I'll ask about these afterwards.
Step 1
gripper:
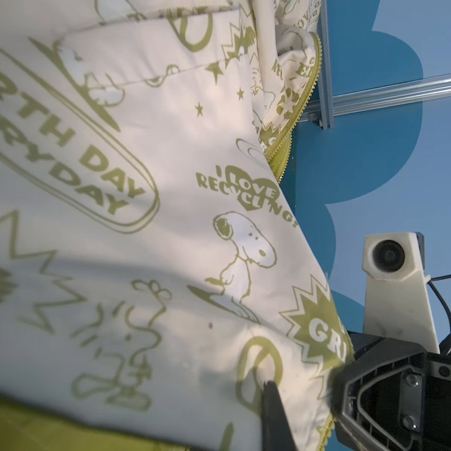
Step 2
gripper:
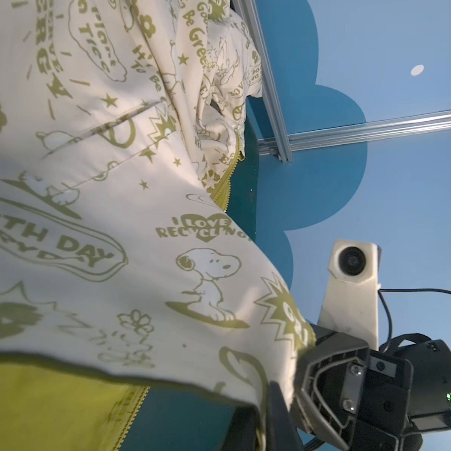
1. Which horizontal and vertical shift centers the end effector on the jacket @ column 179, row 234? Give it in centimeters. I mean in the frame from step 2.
5.0 left / 2.3 up
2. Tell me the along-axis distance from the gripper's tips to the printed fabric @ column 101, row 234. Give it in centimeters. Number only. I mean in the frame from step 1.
1.7
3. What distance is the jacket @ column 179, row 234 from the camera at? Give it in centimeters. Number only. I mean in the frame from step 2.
16.0
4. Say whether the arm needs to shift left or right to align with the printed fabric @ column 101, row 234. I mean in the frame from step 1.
left
